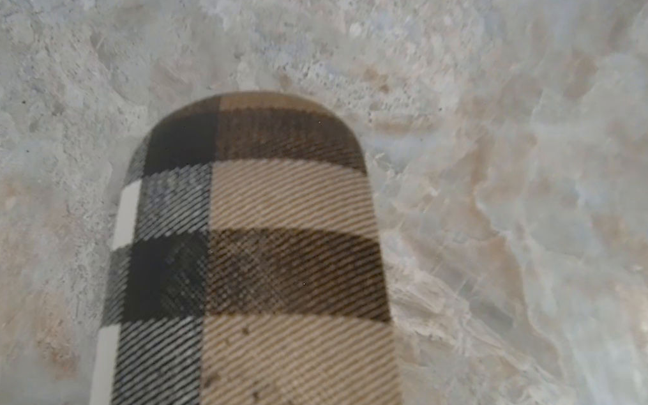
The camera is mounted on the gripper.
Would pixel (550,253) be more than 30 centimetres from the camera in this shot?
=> no
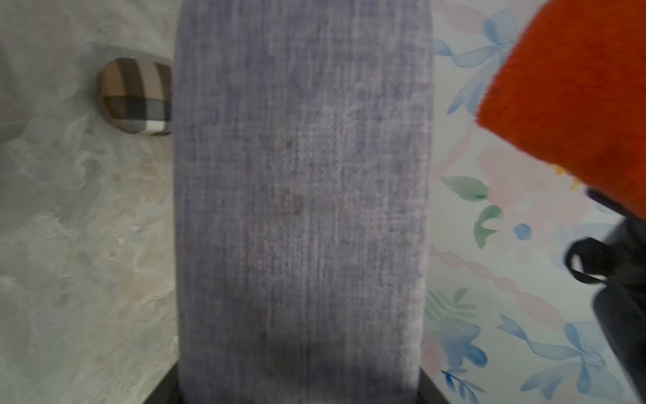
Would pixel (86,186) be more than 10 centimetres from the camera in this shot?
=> yes
